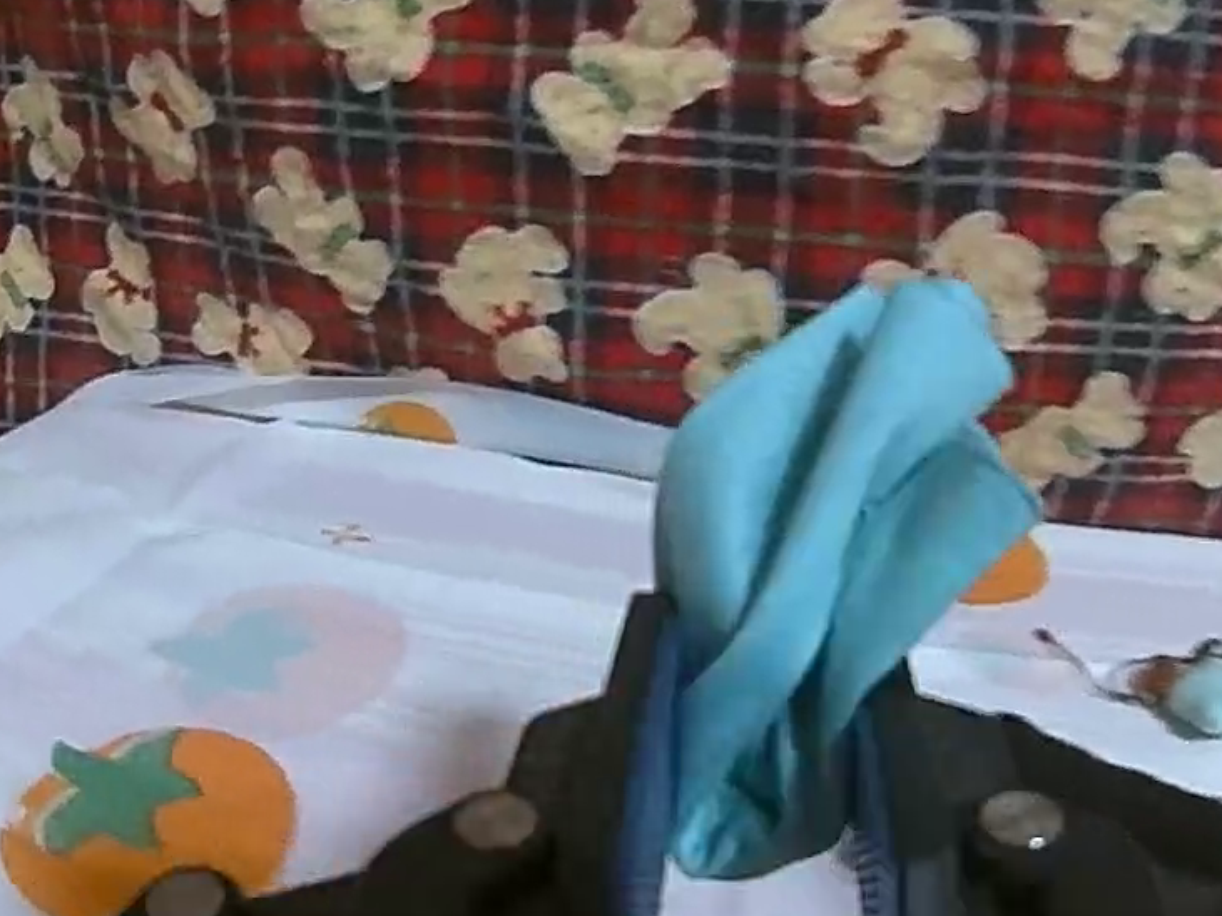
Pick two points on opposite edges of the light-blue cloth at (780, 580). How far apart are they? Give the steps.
Actual size ≈ 3.6 cm
Edges: (660, 587), (982, 570)
Size in pixels = √((982 − 660)² + (587 − 570)²) = 322 px
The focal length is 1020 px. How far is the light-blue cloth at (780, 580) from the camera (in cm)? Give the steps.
Distance from the camera = focal length × actual size / size in pixels = 1020 × 3.6 / 322 = 11.4 cm
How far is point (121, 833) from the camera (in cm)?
20.0
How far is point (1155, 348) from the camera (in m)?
0.426
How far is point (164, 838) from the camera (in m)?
0.203
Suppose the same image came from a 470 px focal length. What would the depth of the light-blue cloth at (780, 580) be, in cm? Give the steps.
Distance from the camera = focal length × actual size / size in pixels = 470 × 3.6 / 322 = 5.3 cm
